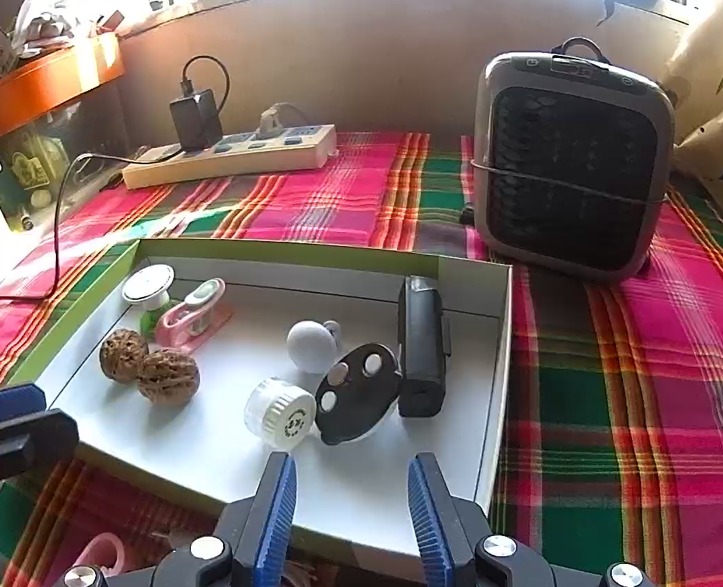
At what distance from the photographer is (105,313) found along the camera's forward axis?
0.805 ft

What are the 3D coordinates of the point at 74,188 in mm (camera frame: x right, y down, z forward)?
(-414, -171, 519)

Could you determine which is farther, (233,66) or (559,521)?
(233,66)

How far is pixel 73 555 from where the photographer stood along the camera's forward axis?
134mm

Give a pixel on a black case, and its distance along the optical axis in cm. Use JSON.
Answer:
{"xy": [423, 350], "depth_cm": 17.8}

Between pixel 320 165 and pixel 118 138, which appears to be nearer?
pixel 320 165

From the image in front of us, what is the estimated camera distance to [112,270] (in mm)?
249

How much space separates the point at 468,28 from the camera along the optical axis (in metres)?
0.44

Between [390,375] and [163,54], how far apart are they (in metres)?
0.62

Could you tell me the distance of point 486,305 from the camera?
0.22 metres

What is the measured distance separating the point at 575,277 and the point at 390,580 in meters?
0.21

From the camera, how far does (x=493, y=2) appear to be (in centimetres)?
40.9

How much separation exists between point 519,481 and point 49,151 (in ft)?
2.15

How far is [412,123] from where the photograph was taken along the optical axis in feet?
1.73

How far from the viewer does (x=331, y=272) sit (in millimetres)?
242

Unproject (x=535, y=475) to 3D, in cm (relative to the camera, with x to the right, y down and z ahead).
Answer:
(7.3, 7.3, 15.6)

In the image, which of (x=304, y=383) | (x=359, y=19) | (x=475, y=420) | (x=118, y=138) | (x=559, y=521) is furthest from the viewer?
(x=118, y=138)

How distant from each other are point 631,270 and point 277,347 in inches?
8.37
